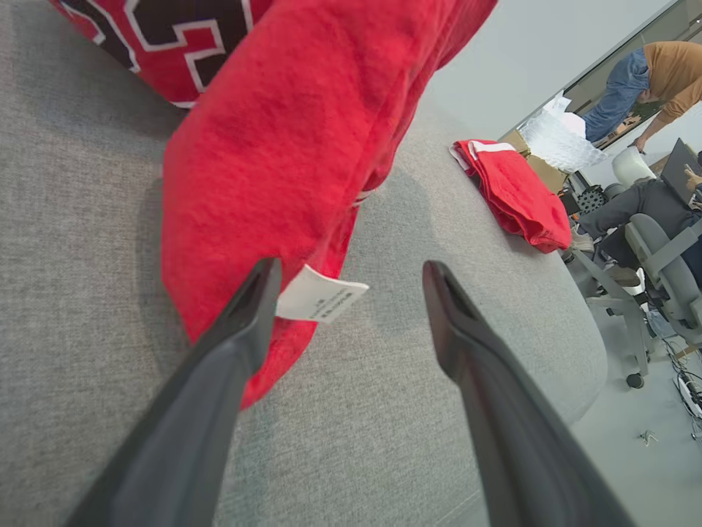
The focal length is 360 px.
- extra depth of the spot at pixel (x=439, y=147) over the spot at pixel (x=169, y=39): 27.2 centimeters
- extra depth of the spot at pixel (x=388, y=457) over the spot at pixel (x=96, y=107): 3.2 centimeters
- extra depth of the spot at pixel (x=427, y=390) over the spot at pixel (x=213, y=50): 6.9 centimeters
- camera range to the spot at pixel (x=452, y=491): 20.5 centimeters
